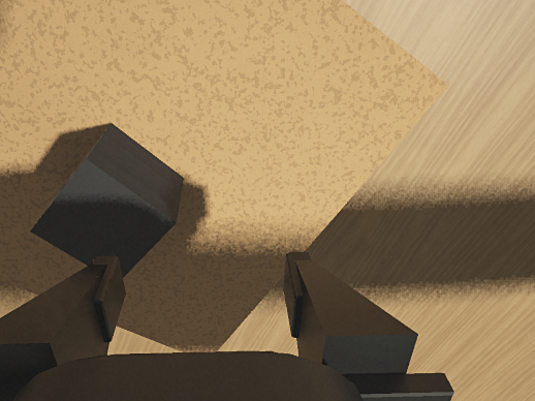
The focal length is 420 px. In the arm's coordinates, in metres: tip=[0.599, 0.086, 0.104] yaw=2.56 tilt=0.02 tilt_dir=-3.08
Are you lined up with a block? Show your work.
Block: pixel (113, 203)
Spot straight below the gripper: (208, 186)
Error right in the picture ≈ -0.033 m
Error up in the picture ≈ 0.014 m, ignoring height (the point only appears below the landing spot because of the viewpoint)
Picture right, in the arm's axes = (cos(yaw), sin(yaw)) = (cos(2.56), sin(2.56)) = (-0.836, 0.549)
Picture up, in the arm's axes = (-sin(yaw), cos(yaw)) = (-0.549, -0.836)
Move = error right × picture right + error up × picture up = -0.033 × (-0.836, 0.549) + 0.014 × (-0.549, -0.836) = (0.020, -0.030) m
Target = tip + move = (0.599, 0.086) + (0.020, -0.030) = (0.619, 0.056) m
Length of the move = √(0.020² + (-0.030)²) = 0.036 m
Lined up (within 0.02 m)? 0.036 ≥ 0.02, so no
